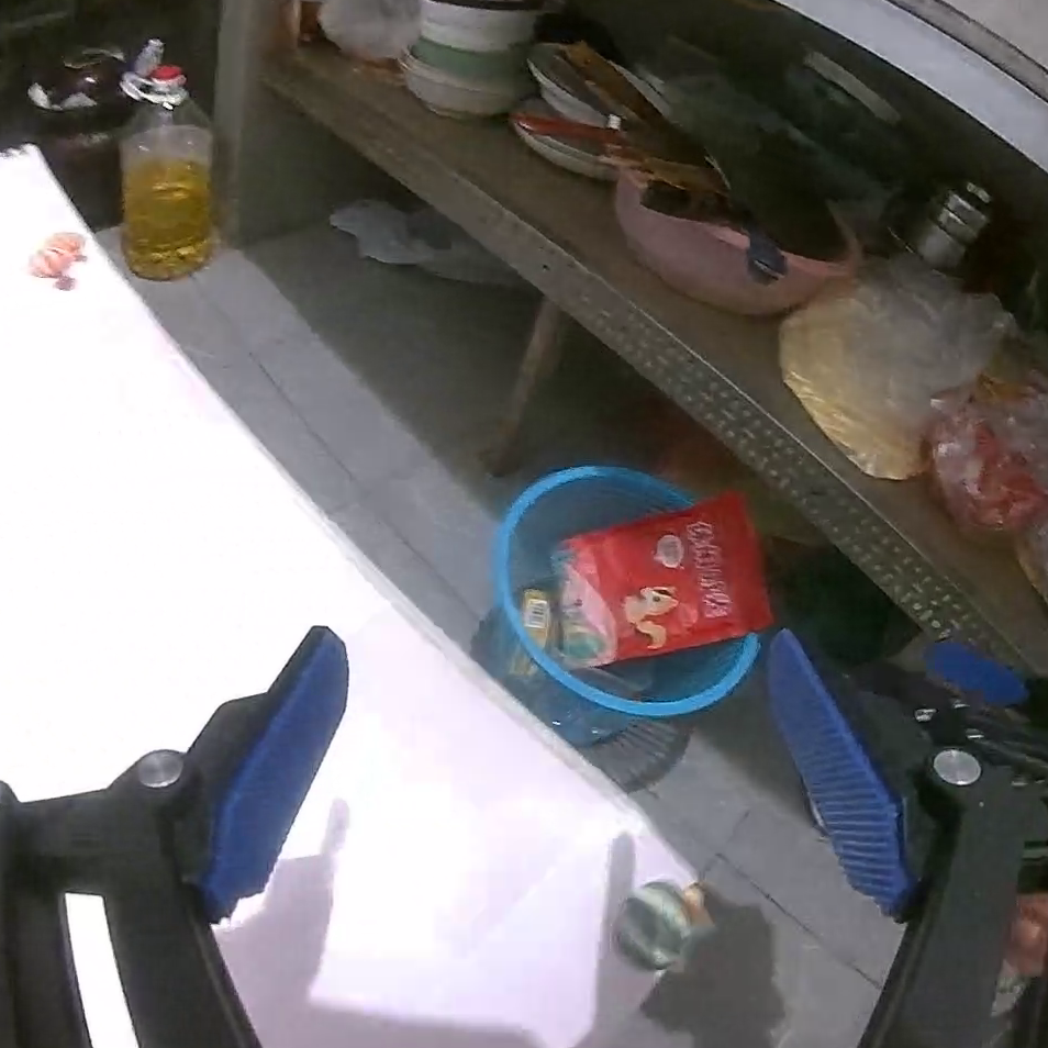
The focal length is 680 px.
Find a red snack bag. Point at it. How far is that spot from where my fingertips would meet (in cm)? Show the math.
Where the fingertips would meet: pixel (559, 640), depth ≈ 13.1 cm
Red snack bag: pixel (664, 584), depth ≈ 64.1 cm
Forward = object depth − fingertip depth = 64.1 − 13.1 = 51.0 cm
Right of the fingertips ≈ 10.0 cm
Down from the fingertips ≈ 8.2 cm
Distance = √(forward² + right² + down²) = √(51.0² + 10.0² + 8.2²) = 52.6 cm
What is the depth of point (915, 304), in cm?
52.8
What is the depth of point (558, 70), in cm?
59.2
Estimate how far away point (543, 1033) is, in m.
0.14
